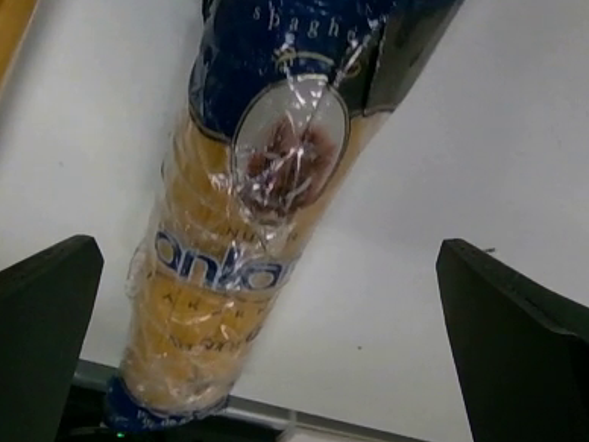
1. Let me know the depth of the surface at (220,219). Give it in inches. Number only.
7.7
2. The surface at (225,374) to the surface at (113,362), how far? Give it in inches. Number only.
3.4
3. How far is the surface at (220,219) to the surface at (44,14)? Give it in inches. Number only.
3.3
